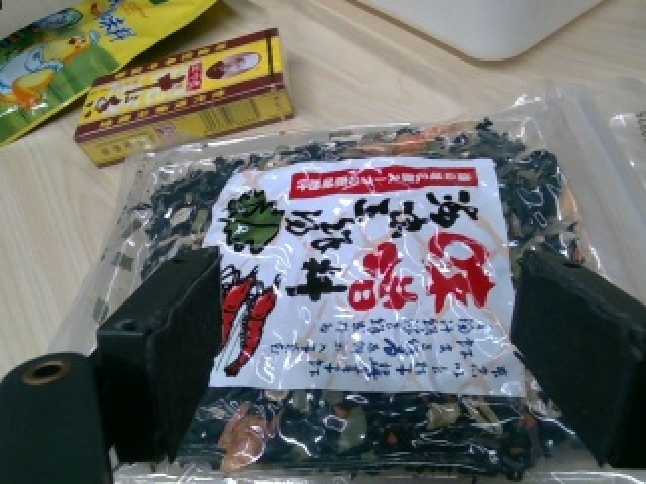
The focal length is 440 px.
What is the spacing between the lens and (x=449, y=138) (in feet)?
0.64

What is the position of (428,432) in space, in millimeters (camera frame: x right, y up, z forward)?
(31, -55, 126)

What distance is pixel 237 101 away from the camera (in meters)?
0.23

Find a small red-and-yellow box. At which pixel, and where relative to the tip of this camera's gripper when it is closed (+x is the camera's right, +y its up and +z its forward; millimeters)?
(184, 93), offset (-85, 88, 128)

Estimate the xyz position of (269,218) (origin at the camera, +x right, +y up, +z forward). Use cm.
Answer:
(-2.2, 1.0, 18.5)

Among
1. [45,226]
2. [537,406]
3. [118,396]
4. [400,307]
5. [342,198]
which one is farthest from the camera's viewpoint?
[45,226]

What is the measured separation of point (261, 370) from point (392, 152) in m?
0.11

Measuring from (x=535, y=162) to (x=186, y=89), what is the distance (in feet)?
0.60

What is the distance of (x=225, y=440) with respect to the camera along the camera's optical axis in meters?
0.14

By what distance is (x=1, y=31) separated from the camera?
41.9cm

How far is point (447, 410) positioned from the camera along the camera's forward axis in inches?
5.04

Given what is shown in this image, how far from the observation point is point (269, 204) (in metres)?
0.19

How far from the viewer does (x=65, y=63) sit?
30.1 centimetres

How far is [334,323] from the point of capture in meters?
0.15

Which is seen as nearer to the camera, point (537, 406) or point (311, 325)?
point (537, 406)

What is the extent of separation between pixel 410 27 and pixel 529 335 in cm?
23.7

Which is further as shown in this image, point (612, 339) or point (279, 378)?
point (279, 378)

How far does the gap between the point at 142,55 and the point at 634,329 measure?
0.36m
